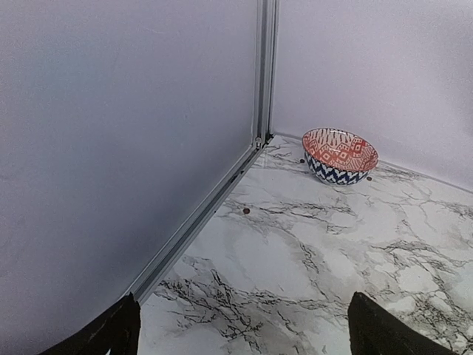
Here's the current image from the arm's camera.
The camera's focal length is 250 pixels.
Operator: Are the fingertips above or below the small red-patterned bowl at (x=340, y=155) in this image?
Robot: Below.
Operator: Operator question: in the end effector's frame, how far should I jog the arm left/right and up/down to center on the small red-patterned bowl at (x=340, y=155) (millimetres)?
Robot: 158 millimetres right and 32 millimetres down.
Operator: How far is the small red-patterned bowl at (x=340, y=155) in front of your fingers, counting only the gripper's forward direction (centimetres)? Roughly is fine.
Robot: Approx. 30 centimetres.
